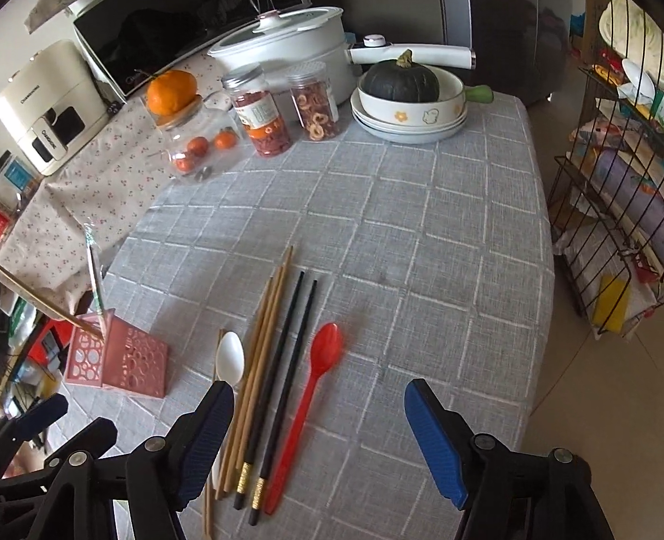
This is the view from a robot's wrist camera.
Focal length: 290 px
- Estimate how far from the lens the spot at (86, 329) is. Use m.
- 0.228 metres
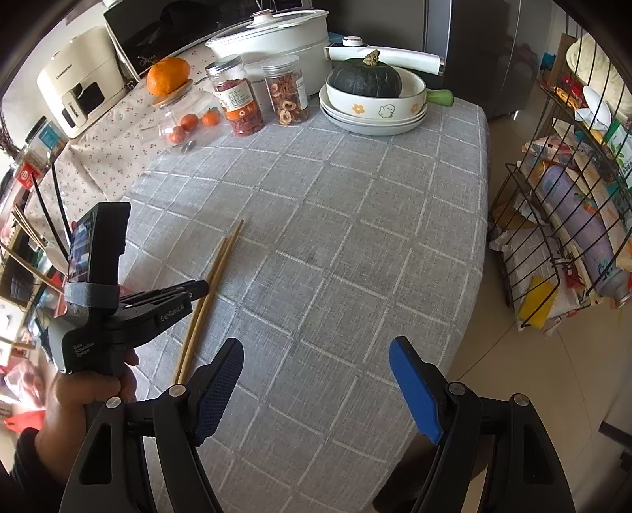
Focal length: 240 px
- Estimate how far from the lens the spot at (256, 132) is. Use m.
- 0.354 metres
